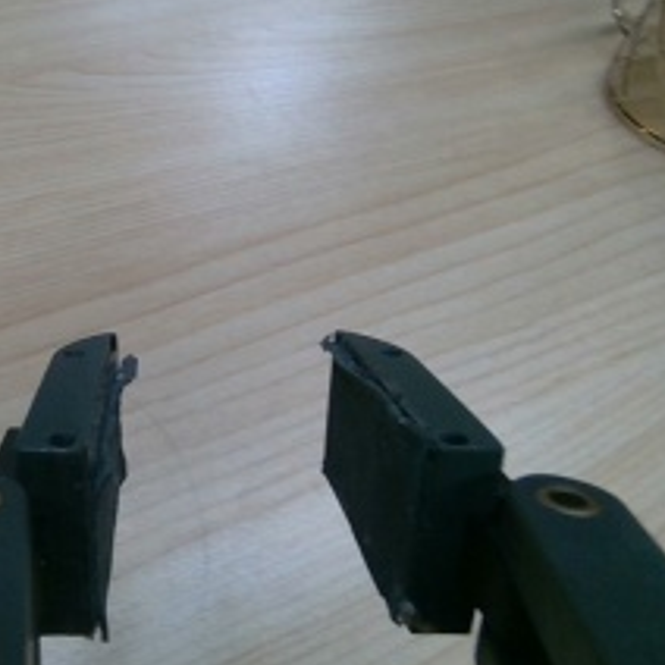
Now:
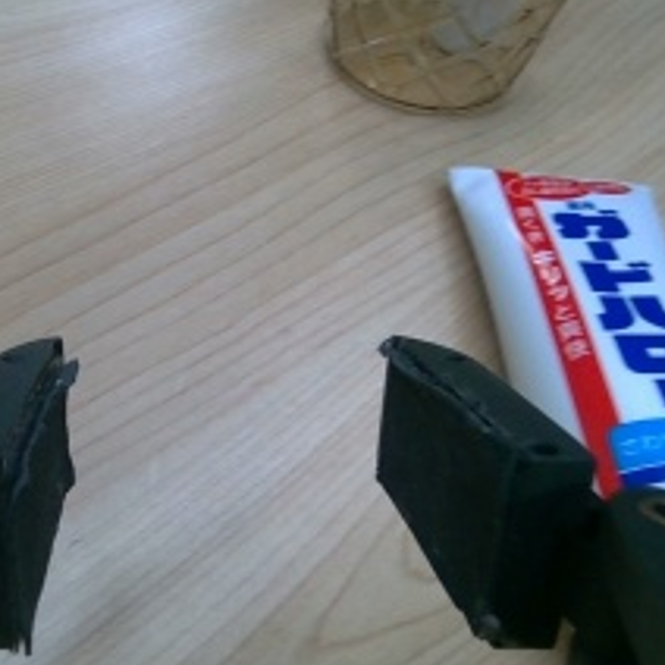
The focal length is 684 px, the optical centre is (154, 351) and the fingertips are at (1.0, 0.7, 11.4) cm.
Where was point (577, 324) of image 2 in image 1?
out of view
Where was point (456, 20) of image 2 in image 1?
out of view
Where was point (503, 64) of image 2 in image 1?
out of view
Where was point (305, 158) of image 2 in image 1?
[590, 189]
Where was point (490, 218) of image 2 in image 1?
out of view
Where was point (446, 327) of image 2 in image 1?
out of view
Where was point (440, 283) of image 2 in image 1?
out of view
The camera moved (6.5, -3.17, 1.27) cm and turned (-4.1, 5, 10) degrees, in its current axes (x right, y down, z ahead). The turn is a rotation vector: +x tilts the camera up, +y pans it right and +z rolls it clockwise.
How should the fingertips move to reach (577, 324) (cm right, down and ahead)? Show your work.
Same point in image 1: out of view, so can't triangulate
Depth by eye ≈ 15.8 cm
Right of the camera = (x - centre x) × depth / focal length = (577 - 154) × 15.8 / 684 = 9.8 cm
Down from the camera = (y - centre y) × depth / focal length = (324 - 351) × 15.8 / 684 = -0.6 cm
Offset = (right, down, depth) - fingertips = (9.8, -0.6, 15.8) - (1.0, 0.7, 11.4) = (8.8, -1.3, 4.4) cm
Would closing now pinch that exact spot? no
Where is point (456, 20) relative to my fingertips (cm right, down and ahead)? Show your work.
Same point in image 1: out of view, so can't triangulate
Depth by eye ≈ 21.0 cm
Right of the camera ≈ 9.4 cm
Down from the camera ≈ -10.3 cm
Offset = (right, down, depth) - fingertips = (9.4, -10.3, 21.0) - (1.0, 0.7, 11.4) = (8.4, -11.0, 9.6) cm
Would closing now pinch that exact spot? no
